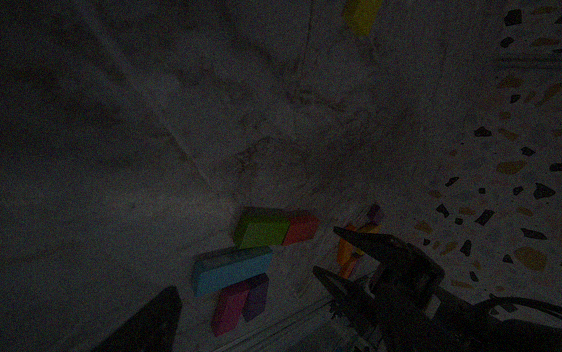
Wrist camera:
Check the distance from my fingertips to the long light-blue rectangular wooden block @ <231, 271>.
116 millimeters

